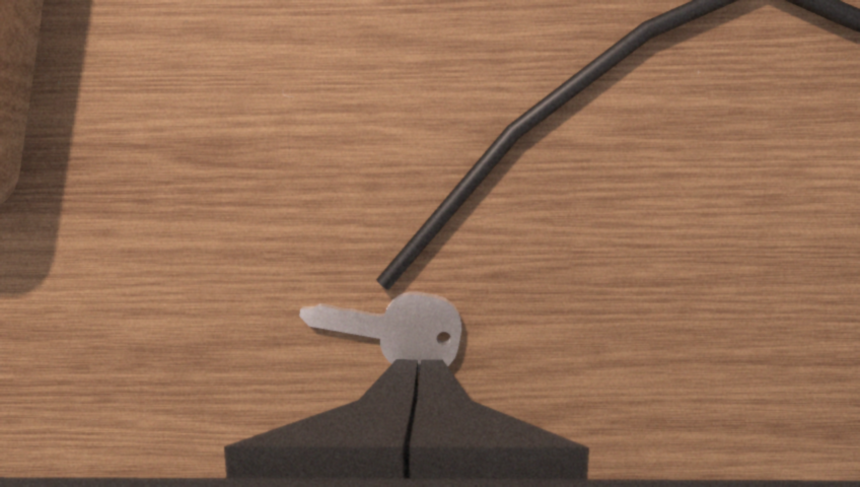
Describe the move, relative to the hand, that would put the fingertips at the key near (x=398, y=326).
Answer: 0.6 centimeters left; 1.6 centimeters up; 0.1 centimeters forward.
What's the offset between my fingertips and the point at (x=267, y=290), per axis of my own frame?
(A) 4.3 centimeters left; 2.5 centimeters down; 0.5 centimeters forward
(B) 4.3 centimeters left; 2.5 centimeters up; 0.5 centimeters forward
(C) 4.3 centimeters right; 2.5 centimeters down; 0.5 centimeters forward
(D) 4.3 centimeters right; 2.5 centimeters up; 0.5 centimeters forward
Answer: (B) 4.3 centimeters left; 2.5 centimeters up; 0.5 centimeters forward
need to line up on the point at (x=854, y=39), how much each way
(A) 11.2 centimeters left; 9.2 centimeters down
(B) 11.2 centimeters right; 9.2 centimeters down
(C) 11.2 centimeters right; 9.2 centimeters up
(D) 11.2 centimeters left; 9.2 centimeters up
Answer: (C) 11.2 centimeters right; 9.2 centimeters up
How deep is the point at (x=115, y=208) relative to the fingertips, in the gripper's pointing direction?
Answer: 0.7 centimeters.
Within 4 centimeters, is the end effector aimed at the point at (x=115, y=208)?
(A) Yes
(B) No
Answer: (B) No
